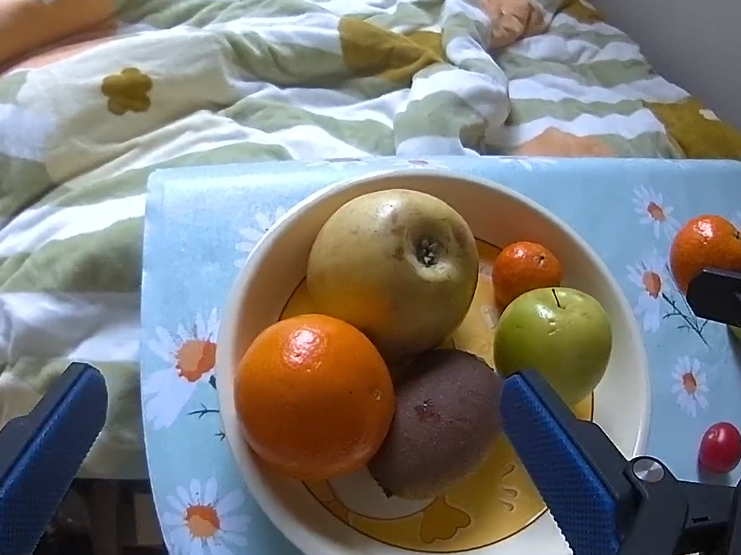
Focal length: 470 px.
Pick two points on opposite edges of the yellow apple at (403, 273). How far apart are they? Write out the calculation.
True size ≈ 6.7 cm
Opposite edges: (326, 222), (466, 314)
Size in the image = √((466 - 326)² + (314 - 222)²) = 168 px
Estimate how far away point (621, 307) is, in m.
0.20
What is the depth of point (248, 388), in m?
0.14
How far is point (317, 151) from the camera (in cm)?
49.3
